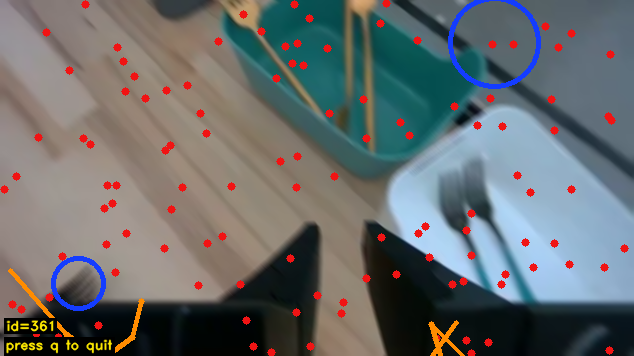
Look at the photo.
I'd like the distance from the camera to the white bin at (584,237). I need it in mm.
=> About 247 mm.
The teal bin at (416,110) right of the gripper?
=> yes
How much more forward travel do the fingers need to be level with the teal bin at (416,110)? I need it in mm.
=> Around 238 mm to go.
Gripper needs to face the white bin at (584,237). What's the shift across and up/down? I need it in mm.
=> You'd go 199 mm right and 74 mm down.
